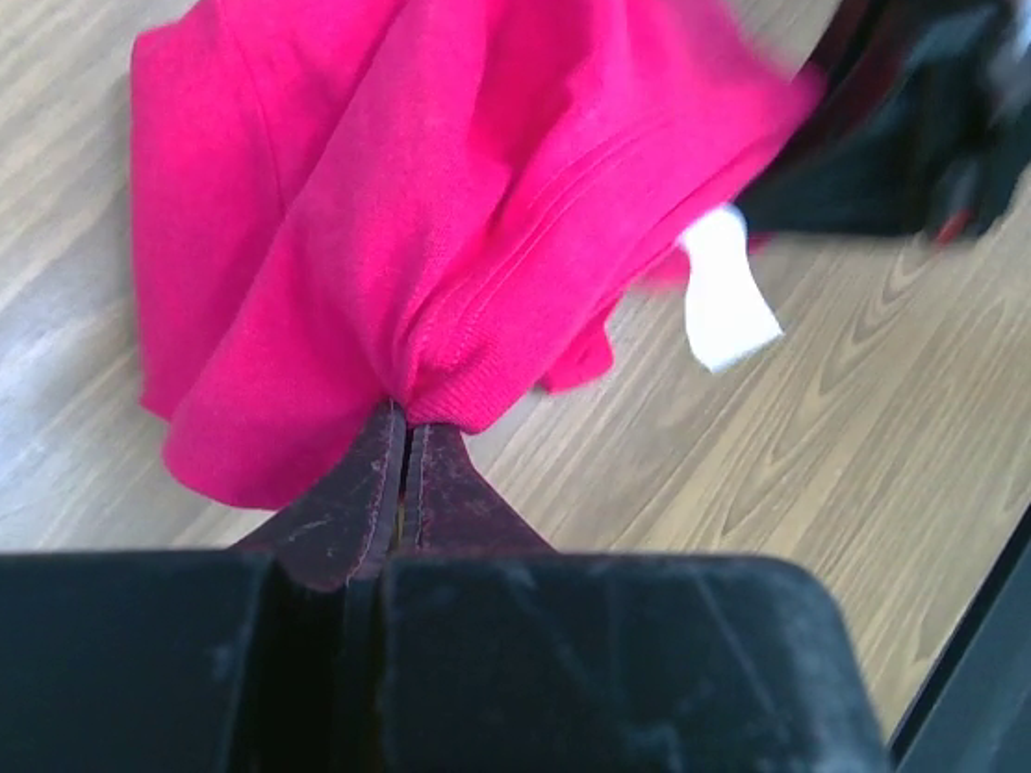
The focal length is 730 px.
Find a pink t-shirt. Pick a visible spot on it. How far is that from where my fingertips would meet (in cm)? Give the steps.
Where the fingertips would meet: pixel (414, 417), depth ~ 14.9 cm
Pink t-shirt: pixel (438, 180), depth ~ 14.5 cm
Ahead = object depth - fingertip depth = 14.5 - 14.9 = -0.4 cm
Right of the fingertips ~ 0.5 cm
Down from the fingertips ~ -4.8 cm
Distance = sqrt(ahead**2 + right**2 + down**2) = sqrt((-0.4)**2 + 0.5**2 + (-4.8)**2) = 4.8 cm
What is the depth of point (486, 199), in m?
0.149
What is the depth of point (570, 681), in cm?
3.1
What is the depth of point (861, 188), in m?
0.257
